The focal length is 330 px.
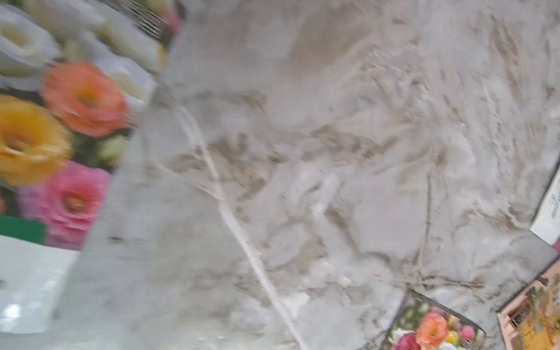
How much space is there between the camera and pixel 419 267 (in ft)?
0.795

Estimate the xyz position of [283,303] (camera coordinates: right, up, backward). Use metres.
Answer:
(0.004, -0.081, -0.215)

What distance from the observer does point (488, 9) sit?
0.245m

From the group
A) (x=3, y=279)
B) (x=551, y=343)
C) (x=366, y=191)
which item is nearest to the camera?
(x=3, y=279)

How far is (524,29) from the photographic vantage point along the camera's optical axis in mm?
256

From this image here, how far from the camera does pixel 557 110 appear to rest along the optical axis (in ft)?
0.897

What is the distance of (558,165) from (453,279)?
158 mm

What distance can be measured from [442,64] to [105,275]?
0.253 metres

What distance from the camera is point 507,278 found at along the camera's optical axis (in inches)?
10.68

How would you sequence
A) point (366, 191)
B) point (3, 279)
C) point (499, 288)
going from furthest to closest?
point (499, 288)
point (366, 191)
point (3, 279)

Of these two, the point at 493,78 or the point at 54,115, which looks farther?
the point at 493,78

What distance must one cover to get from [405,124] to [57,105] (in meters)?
0.200

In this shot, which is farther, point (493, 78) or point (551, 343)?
point (551, 343)

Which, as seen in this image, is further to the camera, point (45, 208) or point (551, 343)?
point (551, 343)

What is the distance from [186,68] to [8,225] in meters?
0.108

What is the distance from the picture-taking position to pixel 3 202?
177mm

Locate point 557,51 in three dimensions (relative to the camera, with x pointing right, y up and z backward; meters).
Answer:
(0.252, 0.106, -0.268)

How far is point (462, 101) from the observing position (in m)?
0.244

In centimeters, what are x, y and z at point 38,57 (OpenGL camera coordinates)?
(-10.5, 4.8, -17.9)

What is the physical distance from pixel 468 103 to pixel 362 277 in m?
0.155

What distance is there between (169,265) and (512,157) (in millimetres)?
282

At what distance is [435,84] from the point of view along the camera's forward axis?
23.6 centimetres

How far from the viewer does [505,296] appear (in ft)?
0.893
